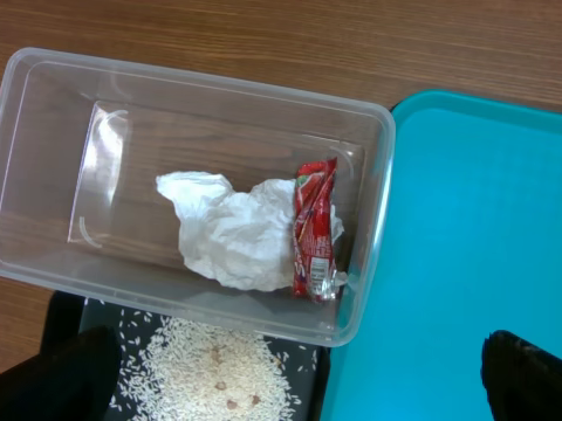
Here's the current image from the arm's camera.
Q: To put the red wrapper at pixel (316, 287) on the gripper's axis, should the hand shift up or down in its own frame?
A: down
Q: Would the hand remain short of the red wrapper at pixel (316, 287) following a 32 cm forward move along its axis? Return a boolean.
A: false
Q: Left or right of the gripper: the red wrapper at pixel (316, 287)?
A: right
